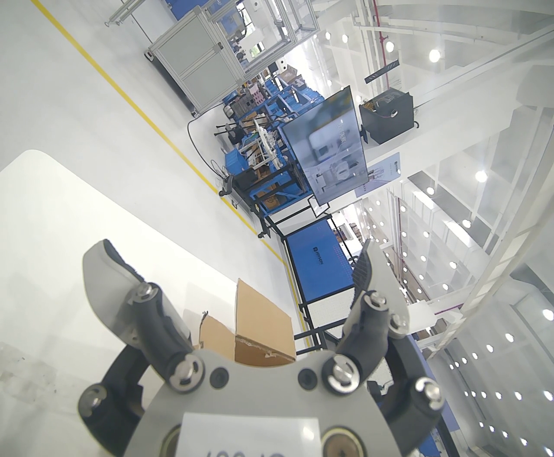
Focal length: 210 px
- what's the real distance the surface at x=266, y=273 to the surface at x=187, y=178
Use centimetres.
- In the real scene, the surface at x=266, y=273 and the surface at x=187, y=178 are separated by 153 cm, point to point.
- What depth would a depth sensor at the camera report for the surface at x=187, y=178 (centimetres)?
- Along the camera's viewing axis, the surface at x=187, y=178 is 206 cm out.
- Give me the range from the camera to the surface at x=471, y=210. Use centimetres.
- The camera sees the surface at x=471, y=210 at a depth of 398 cm.
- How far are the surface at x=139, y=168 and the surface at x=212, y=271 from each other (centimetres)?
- The surface at x=212, y=271 lies at a distance from the surface at x=139, y=168 of about 128 cm.
